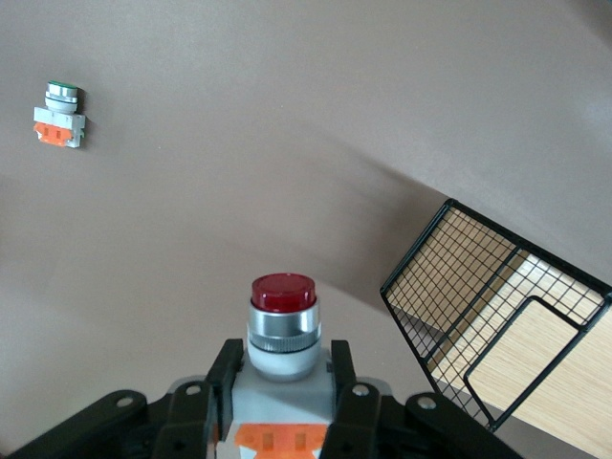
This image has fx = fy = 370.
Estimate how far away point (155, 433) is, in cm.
10.5
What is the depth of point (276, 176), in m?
0.448
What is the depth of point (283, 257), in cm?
48.4
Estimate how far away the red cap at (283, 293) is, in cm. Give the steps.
True size ≈ 2.2 cm
Endpoints: (252, 293), (315, 293)
Size in pixels = 315 - 252 = 63 px
Depth = focal length * true size / size in pixels = 370 * 2.2 / 63 = 12.9 cm
